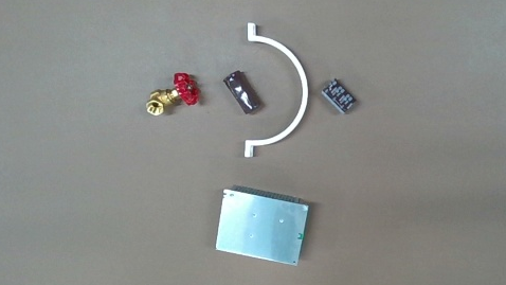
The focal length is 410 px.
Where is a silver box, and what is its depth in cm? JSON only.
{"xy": [263, 225], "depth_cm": 62.5}
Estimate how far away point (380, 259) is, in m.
0.661
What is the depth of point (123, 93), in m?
0.644
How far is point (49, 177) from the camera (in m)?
0.674
